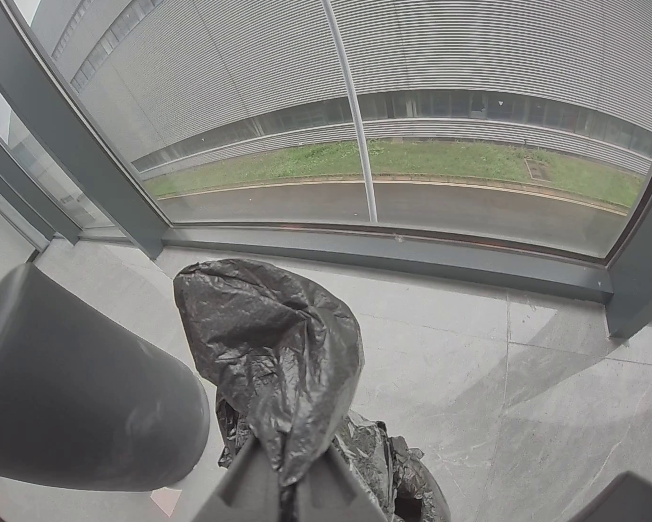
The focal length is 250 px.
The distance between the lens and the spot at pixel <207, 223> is 81.6 cm.
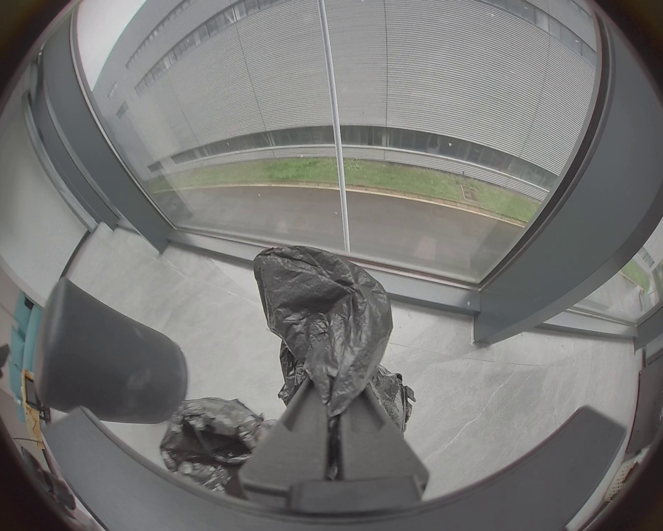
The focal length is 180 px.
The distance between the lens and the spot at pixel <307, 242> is 57.4 cm.
